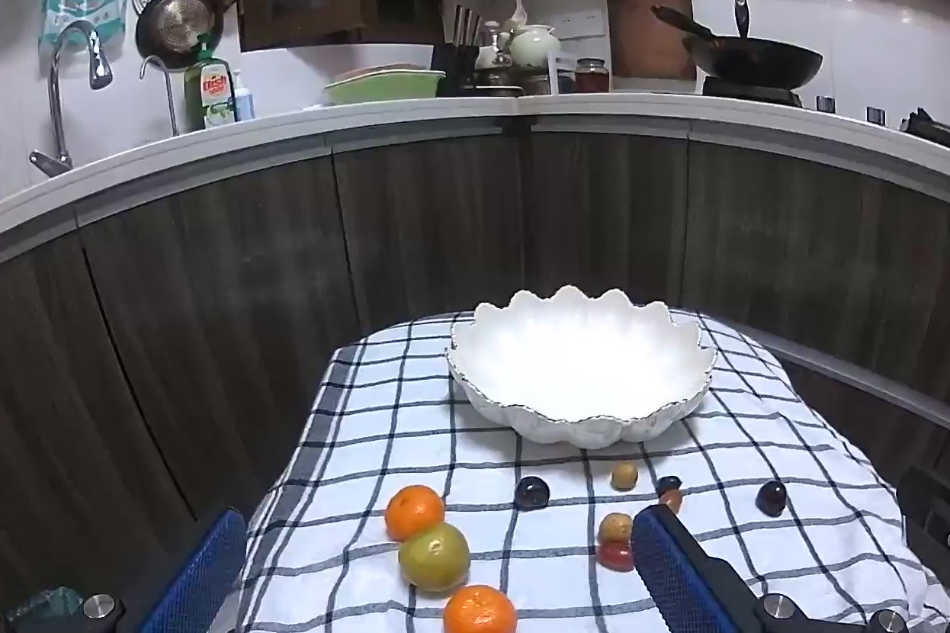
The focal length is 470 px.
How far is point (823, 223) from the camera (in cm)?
51.1
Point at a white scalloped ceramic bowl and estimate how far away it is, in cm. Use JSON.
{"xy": [577, 369], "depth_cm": 53.7}
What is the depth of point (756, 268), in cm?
63.7
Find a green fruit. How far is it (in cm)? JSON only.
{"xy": [433, 559], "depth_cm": 28.3}
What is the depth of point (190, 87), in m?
0.820
